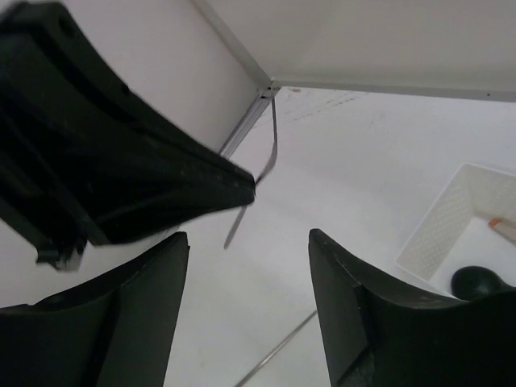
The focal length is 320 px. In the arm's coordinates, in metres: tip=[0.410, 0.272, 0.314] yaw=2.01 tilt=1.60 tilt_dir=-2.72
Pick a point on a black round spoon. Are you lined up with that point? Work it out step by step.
Black round spoon: pixel (473, 282)
Going straight down, the gripper lands at: (411, 367)
Error right in the picture ≈ 0.085 m
Error up in the picture ≈ 0.057 m
Picture right, in the arm's axes = (cos(yaw), sin(yaw)) = (cos(2.01), sin(2.01)) = (-0.425, 0.905)
Picture up, in the arm's axes = (-sin(yaw), cos(yaw)) = (-0.905, -0.425)
Move = error right × picture right + error up × picture up = 0.085 × (-0.425, 0.905) + 0.057 × (-0.905, -0.425) = (-0.088, 0.053) m
New position = tip + move = (0.410, 0.272) + (-0.088, 0.053) = (0.322, 0.325) m
Length of the move = √((-0.088)² + 0.053²) = 0.103 m
Lined up (within 0.02 m)? 0.103 ≥ 0.02, so no
